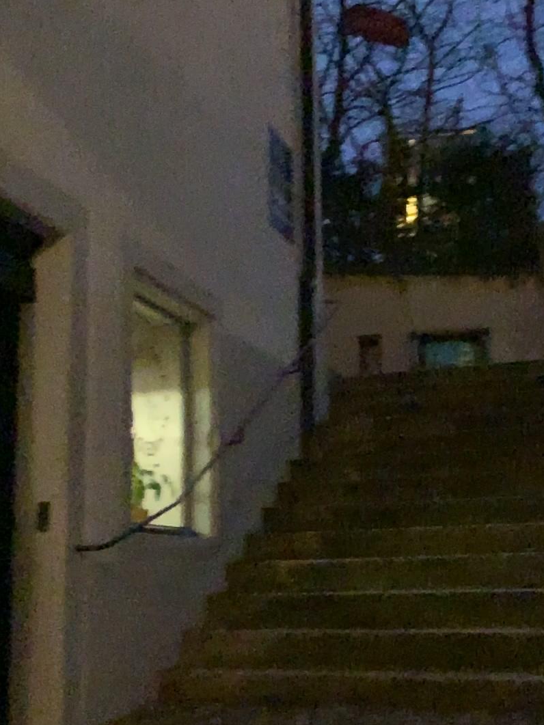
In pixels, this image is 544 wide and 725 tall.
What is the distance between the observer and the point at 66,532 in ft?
14.7

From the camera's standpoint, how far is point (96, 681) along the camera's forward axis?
453 cm

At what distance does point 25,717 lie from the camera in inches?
168

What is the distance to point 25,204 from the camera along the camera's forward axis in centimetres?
439

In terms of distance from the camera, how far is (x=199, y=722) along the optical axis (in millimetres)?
4520

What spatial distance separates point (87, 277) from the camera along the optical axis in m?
4.73

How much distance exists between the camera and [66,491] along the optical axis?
4.52 metres

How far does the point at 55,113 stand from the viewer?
4548mm
